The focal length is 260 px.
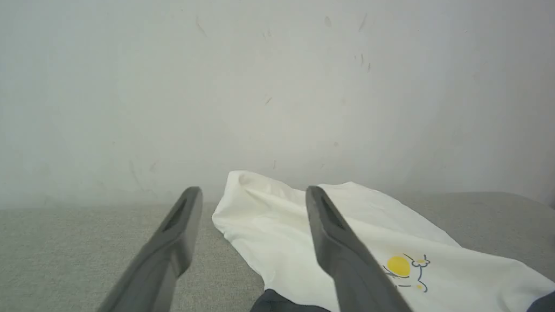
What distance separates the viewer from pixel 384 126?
563 mm

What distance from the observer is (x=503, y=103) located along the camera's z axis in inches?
24.21

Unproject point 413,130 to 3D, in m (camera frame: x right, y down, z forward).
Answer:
(0.291, -0.054, 0.586)

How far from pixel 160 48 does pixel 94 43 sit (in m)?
0.092

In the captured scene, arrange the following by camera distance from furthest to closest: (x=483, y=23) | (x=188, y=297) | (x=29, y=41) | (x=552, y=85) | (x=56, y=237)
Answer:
(x=552, y=85)
(x=483, y=23)
(x=29, y=41)
(x=56, y=237)
(x=188, y=297)

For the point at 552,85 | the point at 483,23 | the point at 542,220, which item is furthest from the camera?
the point at 552,85

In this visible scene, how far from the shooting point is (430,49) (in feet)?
1.680

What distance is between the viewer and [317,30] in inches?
17.60

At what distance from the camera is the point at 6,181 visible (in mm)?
422

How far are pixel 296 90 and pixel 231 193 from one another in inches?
9.73

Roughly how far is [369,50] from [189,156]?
14.76 inches

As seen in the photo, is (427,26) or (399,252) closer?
(399,252)

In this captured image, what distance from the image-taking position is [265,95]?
47.3 cm

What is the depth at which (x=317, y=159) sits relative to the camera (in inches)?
22.05

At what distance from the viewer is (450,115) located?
1.946 feet

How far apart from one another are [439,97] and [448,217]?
0.270 meters

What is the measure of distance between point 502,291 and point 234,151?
16.64 inches

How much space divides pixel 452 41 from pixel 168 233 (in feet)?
2.017

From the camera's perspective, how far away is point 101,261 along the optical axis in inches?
9.84

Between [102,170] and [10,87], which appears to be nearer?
[10,87]

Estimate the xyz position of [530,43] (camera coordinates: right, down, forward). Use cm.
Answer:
(52.6, -23.4, 56.2)

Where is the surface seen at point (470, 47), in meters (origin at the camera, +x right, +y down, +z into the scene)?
(0.373, -0.210, 0.531)

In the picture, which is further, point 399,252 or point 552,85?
point 552,85
